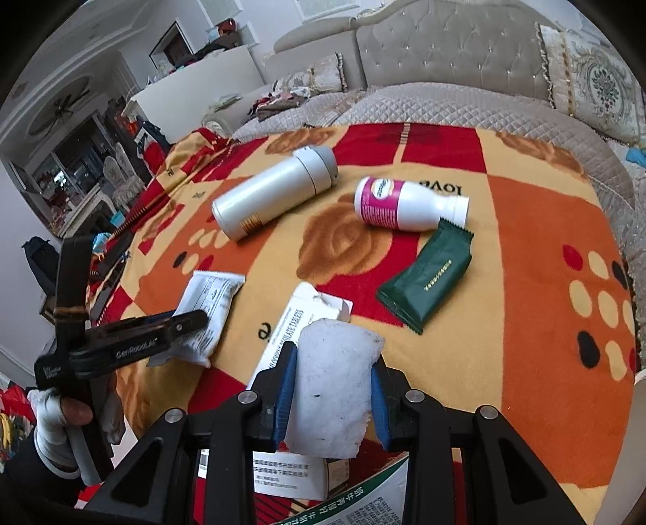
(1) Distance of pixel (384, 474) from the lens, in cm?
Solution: 9.1 cm.
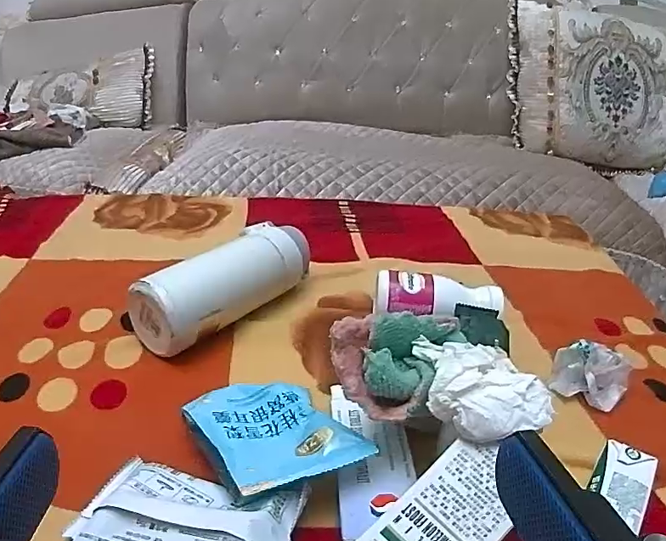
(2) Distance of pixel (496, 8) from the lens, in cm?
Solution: 151.2 cm.
